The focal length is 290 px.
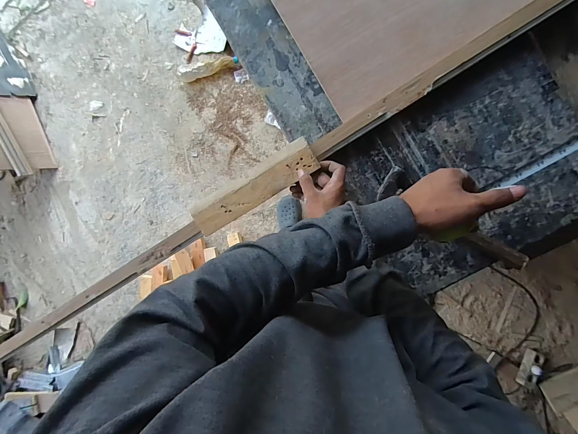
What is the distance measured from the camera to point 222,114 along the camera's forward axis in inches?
61.30

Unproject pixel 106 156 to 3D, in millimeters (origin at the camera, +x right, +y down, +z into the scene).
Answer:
(-1049, -350, 1654)

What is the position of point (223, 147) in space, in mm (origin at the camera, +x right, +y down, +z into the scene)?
(-353, -371, 1556)

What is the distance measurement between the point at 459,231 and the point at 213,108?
1496mm

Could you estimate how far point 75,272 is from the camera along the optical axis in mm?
1669

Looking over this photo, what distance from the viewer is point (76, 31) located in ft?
5.615

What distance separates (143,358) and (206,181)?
139.9 centimetres

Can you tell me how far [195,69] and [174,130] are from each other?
1.096 ft

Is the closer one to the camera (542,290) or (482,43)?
(482,43)

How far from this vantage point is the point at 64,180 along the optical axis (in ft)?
5.491

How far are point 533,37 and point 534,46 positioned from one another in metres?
0.016

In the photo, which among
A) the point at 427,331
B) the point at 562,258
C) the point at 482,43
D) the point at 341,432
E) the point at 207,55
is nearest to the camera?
the point at 341,432

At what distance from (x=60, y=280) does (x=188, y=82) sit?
137.4 cm

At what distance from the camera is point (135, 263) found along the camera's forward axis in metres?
0.597

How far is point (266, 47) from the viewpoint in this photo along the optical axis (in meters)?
0.555

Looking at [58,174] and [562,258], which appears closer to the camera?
[562,258]

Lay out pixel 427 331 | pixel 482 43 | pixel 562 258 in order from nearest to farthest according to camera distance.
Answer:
pixel 427 331
pixel 482 43
pixel 562 258

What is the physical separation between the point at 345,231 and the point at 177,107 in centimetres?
159.3

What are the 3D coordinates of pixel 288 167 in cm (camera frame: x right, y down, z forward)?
(-0.2, -9.0, 52.9)

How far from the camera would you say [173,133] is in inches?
63.48

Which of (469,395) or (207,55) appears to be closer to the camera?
(469,395)

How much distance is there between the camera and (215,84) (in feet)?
5.108

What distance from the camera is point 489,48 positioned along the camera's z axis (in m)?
0.505
